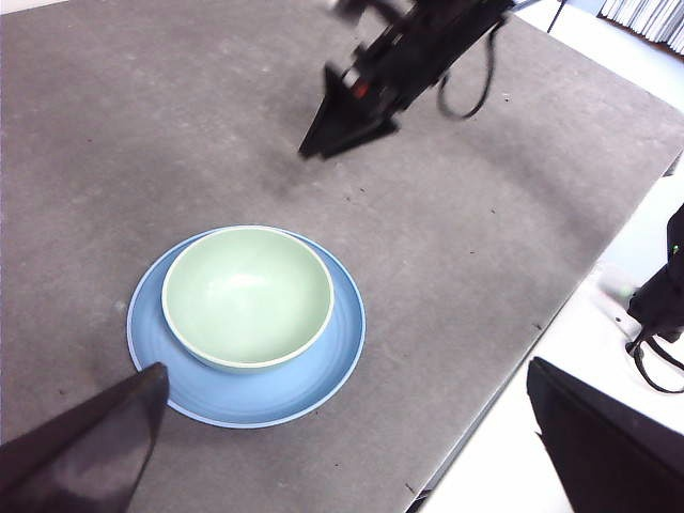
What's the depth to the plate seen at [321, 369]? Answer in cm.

41.7 centimeters

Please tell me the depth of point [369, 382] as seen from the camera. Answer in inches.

17.0 inches

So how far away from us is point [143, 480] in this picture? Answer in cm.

35.2 centimeters

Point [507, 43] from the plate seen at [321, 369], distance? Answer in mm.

744 millimeters

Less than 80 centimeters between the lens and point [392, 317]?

Yes

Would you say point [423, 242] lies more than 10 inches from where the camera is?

Yes

